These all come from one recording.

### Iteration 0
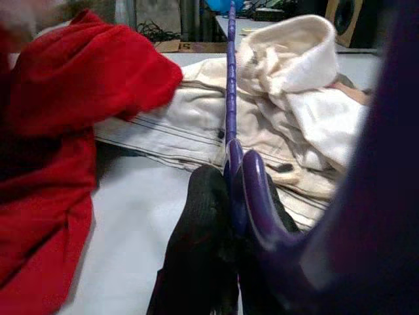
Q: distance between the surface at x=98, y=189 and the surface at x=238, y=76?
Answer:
approximately 6.6 inches
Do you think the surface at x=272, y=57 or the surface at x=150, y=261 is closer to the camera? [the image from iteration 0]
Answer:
the surface at x=150, y=261

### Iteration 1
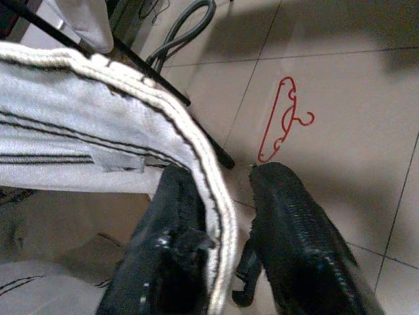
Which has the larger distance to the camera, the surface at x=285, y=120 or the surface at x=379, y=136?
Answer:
the surface at x=285, y=120
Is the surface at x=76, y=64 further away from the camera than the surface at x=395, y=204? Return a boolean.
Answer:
false
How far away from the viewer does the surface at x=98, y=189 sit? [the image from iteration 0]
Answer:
approximately 9.4 inches
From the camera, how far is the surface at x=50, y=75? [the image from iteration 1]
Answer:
approximately 2.9 inches

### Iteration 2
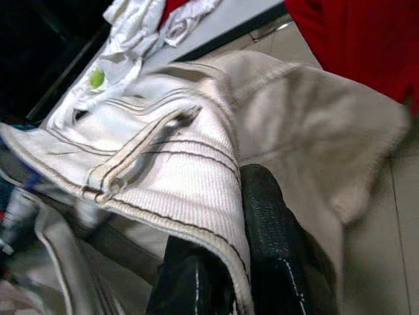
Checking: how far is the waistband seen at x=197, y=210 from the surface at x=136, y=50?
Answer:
approximately 21.7 inches
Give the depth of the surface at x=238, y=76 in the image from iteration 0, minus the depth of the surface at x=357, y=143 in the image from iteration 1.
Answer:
-18.7 inches
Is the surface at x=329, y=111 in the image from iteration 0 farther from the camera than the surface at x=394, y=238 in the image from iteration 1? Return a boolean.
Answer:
false
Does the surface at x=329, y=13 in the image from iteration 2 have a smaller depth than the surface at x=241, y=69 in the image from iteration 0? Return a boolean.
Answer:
false
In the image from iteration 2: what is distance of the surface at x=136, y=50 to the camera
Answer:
approximately 21.3 inches
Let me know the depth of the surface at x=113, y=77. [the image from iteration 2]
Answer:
approximately 23.0 inches
